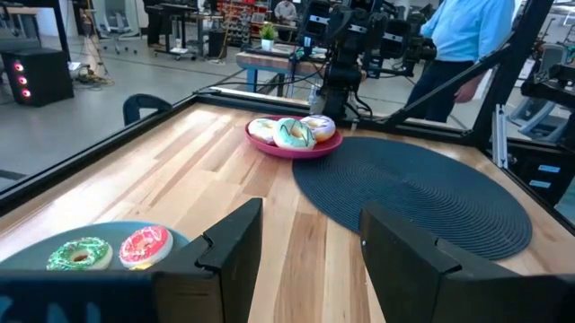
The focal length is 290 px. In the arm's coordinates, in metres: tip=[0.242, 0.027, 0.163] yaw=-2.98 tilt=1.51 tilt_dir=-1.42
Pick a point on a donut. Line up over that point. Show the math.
Donut: at (146, 247)
Spot straight below the gripper: below the image
Gap right in the image: about -0.134 m
Gap up in the image: about 0.129 m
Image right, in the arm's axes = (cos(yaw), sin(yaw)) = (cos(-2.98), sin(-2.98)) = (-0.987, -0.161)
Image up, in the arm's axes = (-sin(yaw), cos(yaw)) = (0.161, -0.987)
Move = gap right * image right + gap up * image up = -0.134 * (-0.987, -0.161) + 0.129 * (0.161, -0.987) = (0.153, -0.106) m
New position = tip + move = (0.242, 0.027) + (0.153, -0.106) = (0.395, -0.079) m
Distance to move = sqrt(0.153^2 + (-0.106)^2) = 0.186 m
Lined up already (within 0.02 m)? 0.186 >= 0.02, so no
